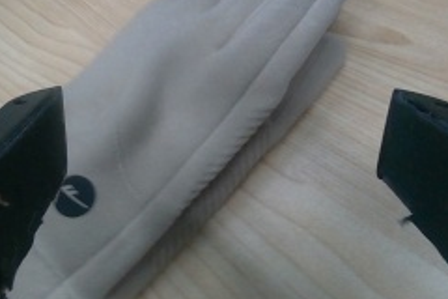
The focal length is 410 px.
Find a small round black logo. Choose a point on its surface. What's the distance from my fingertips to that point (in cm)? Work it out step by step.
Where the fingertips would meet: at (214, 116), depth ≈ 11.2 cm
Small round black logo: at (77, 191), depth ≈ 15.3 cm
Ahead = object depth − fingertip depth = 15.3 − 11.2 = 4.1 cm
Right of the fingertips ≈ -4.8 cm
Down from the fingertips ≈ 3.1 cm
Straight-line distance = √(ahead² + right² + down²) = √(4.1² + (-4.8)² + 3.1²) = 7.0 cm
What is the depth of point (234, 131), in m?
0.161
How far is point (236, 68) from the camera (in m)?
0.164
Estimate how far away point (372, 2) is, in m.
0.219
